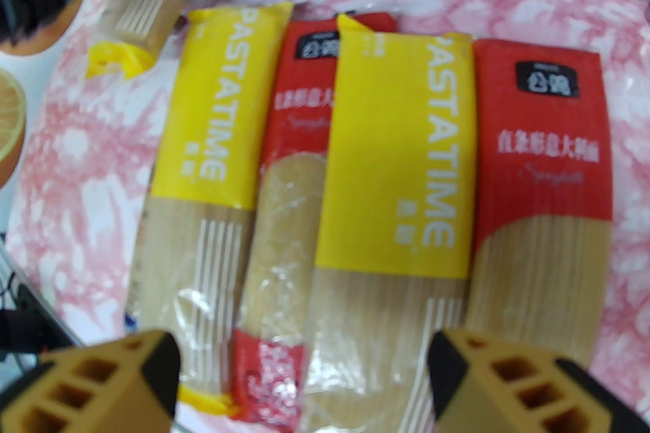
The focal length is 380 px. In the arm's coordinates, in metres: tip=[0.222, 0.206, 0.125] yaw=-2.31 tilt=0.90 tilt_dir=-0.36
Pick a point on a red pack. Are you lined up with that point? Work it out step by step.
Red pack: at (268, 368)
Spot straight below the gripper: (389, 329)
Error right in the image ≈ -0.072 m
Error up in the image ≈ -0.025 m
Image right, in the arm's axes = (cos(yaw), sin(yaw)) = (cos(-2.31), sin(-2.31)) = (-0.674, -0.739)
Image up, in the arm's axes = (-sin(yaw), cos(yaw)) = (0.739, -0.674)
Move = error right × image right + error up × image up = -0.072 × (-0.674, -0.739) + (-0.025) × (0.739, -0.674) = (0.030, 0.070) m
New position = tip + move = (0.222, 0.206) + (0.030, 0.070) = (0.252, 0.276) m
Length of the move = √(0.030² + 0.070²) = 0.076 m
Lined up (within 0.02 m)? 0.076 ≥ 0.02, so no
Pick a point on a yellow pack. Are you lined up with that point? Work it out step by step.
Yellow pack: at (211, 145)
Spot straight below the gripper: (389, 329)
Error right in the image ≈ -0.102 m
Error up in the image ≈ 0.112 m
Image right, in the arm's axes = (cos(yaw), sin(yaw)) = (cos(-2.31), sin(-2.31)) = (-0.674, -0.739)
Image up, in the arm's axes = (-sin(yaw), cos(yaw)) = (0.739, -0.674)
Move = error right × image right + error up × image up = -0.102 × (-0.674, -0.739) + 0.112 × (0.739, -0.674) = (0.152, 0.000) m
New position = tip + move = (0.222, 0.206) + (0.152, 0.000) = (0.374, 0.206) m
Length of the move = √(0.152² + 0.000²) = 0.152 m
Lined up (within 0.02 m)? 0.152 ≥ 0.02, so no
